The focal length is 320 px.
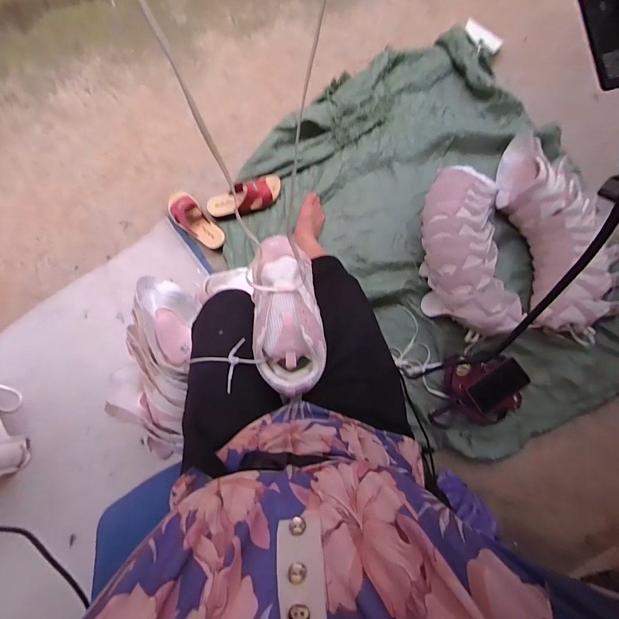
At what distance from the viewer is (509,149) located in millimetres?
1000

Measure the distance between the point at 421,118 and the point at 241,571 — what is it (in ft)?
3.958

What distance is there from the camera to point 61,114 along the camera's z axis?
1.095 metres

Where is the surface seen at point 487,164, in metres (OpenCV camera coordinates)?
(0.564, -0.459, 1.027)

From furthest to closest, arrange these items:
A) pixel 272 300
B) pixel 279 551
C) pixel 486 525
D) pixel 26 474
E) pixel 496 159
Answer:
pixel 496 159, pixel 26 474, pixel 486 525, pixel 272 300, pixel 279 551

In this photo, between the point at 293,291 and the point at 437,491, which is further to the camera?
the point at 437,491

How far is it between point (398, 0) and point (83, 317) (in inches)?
59.56

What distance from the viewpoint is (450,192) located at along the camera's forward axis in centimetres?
85.4

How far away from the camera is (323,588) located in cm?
20.9

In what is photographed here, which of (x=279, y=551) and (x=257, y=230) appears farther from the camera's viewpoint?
(x=257, y=230)

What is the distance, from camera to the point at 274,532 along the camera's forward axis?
0.242 meters

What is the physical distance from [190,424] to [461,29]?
4.611ft

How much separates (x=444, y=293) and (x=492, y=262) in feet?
0.457

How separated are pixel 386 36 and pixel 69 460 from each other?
1648mm

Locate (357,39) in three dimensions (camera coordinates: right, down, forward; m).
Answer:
(0.174, -0.974, 1.167)

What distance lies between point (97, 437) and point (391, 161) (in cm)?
115.9

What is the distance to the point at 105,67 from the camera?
1.133 metres

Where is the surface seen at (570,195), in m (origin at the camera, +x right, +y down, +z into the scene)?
(0.704, -0.307, 0.872)

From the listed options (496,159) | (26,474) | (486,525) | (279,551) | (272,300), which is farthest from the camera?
(496,159)

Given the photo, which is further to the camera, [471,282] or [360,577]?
[471,282]

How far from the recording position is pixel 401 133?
3.405ft

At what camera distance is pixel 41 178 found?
1032 mm

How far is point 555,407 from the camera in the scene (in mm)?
839
